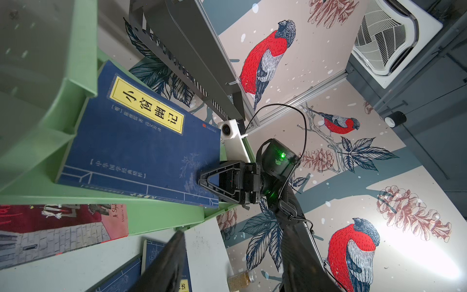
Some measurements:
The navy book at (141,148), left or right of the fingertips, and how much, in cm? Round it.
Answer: 10 left
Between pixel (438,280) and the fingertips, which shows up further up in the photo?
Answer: the fingertips
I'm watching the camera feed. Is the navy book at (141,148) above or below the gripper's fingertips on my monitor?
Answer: above
